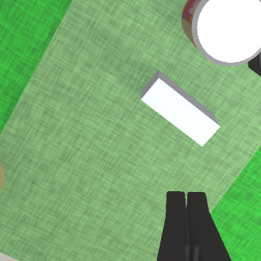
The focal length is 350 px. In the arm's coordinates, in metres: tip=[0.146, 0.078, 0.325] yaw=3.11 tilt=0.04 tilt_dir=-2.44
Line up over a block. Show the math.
Block: at (179, 108)
Spot straight below the gripper: (163, 63)
Offset right in the picture ~ 0.017 m
Offset up in the picture ~ -0.041 m
Picture right, in the arm's axes = (cos(yaw), sin(yaw)) = (cos(3.11), sin(3.11)) = (-1.000, 0.032)
Picture up, in the arm's axes = (-sin(yaw), cos(yaw)) = (-0.032, -1.000)
Move = offset right * picture right + offset up * picture up = 0.017 * (-1.000, 0.032) + (-0.041) * (-0.032, -1.000) = (-0.016, 0.042) m
New position = tip + move = (0.146, 0.078) + (-0.016, 0.042) = (0.130, 0.120) m
Distance to move = sqrt((-0.016)**2 + 0.042**2) = 0.045 m
Already lined up (within 0.02 m)? 0.045 >= 0.02, so no
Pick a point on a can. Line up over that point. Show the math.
Can: at (227, 24)
Spot straight below the gripper: (163, 63)
Offset right in the picture ~ 0.045 m
Offset up in the picture ~ 0.056 m
Picture right, in the arm's axes = (cos(yaw), sin(yaw)) = (cos(3.11), sin(3.11)) = (-1.000, 0.032)
Picture up, in the arm's axes = (-sin(yaw), cos(yaw)) = (-0.032, -1.000)
Move = offset right * picture right + offset up * picture up = 0.045 * (-1.000, 0.032) + 0.056 * (-0.032, -1.000) = (-0.047, -0.055) m
New position = tip + move = (0.146, 0.078) + (-0.047, -0.055) = (0.099, 0.023) m
Distance to move = sqrt((-0.047)**2 + (-0.055)**2) = 0.072 m
Already lined up (within 0.02 m)? 0.072 >= 0.02, so no
